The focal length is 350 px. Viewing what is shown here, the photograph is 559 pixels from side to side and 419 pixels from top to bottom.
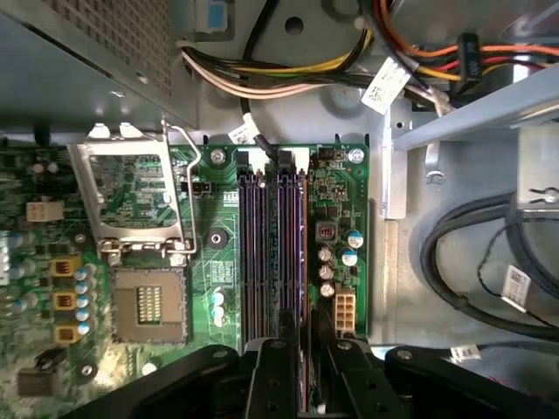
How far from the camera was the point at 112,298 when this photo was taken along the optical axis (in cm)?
18.5

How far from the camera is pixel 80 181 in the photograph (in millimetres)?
164

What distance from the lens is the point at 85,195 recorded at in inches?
6.58

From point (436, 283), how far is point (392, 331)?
38 millimetres

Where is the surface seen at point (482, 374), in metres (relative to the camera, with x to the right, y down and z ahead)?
(0.118, 0.093, 0.199)

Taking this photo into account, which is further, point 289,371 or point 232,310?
point 232,310

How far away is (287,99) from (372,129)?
0.160 ft

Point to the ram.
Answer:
[304, 349]

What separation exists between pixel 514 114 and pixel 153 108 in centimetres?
12.1

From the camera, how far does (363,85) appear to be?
173mm

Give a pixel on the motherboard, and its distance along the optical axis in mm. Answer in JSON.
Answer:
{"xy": [132, 209], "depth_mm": 184}

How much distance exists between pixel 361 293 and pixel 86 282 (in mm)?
147

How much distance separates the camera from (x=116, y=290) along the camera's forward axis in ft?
0.607

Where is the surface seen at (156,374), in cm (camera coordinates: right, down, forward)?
(-3.2, 4.2, 9.0)

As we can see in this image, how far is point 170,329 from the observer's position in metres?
0.187

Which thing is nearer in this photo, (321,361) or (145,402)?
(145,402)

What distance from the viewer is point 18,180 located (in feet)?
0.603

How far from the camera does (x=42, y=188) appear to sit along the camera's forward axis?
183 millimetres

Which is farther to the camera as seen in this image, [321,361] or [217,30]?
[217,30]
